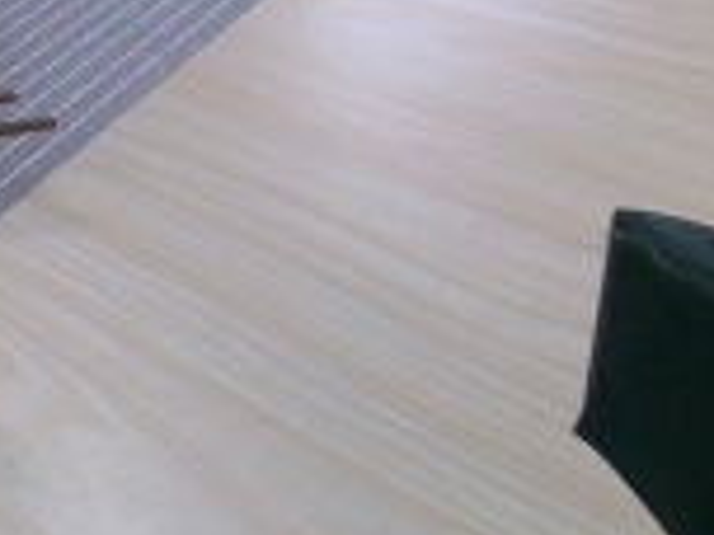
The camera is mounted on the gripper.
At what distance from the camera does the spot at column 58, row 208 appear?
The depth is 0.369 metres.
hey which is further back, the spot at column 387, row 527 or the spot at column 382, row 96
The spot at column 382, row 96 is the farther one.
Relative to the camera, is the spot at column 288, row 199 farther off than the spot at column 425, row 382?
Yes
